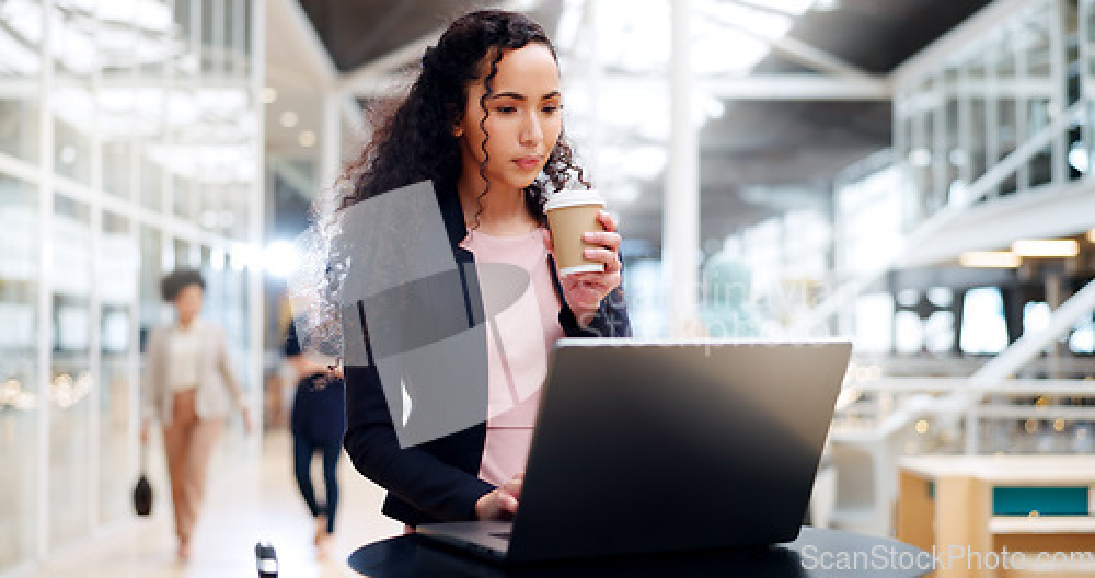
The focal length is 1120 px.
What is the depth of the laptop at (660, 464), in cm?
95.4
